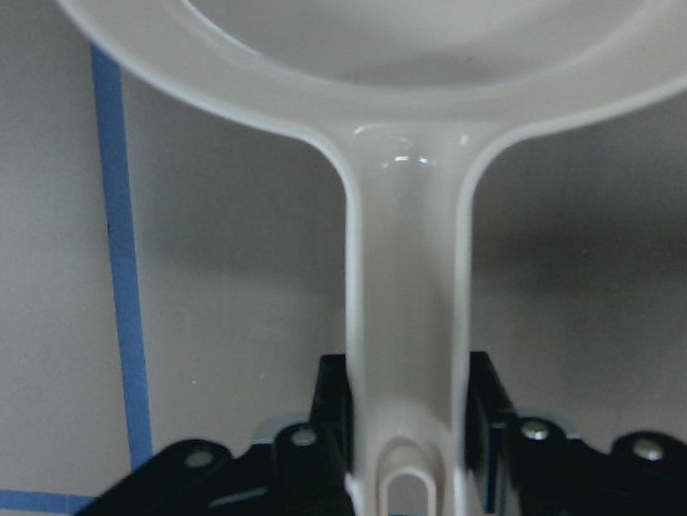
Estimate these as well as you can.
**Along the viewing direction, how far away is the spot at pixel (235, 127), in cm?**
About 20.4 cm

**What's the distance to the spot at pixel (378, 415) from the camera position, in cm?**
About 16.0 cm

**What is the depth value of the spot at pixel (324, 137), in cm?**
About 15.4 cm

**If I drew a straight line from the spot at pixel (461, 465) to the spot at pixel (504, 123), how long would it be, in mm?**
About 92 mm

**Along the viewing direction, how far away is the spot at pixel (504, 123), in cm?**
About 15.8 cm

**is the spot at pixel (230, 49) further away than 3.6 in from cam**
Yes

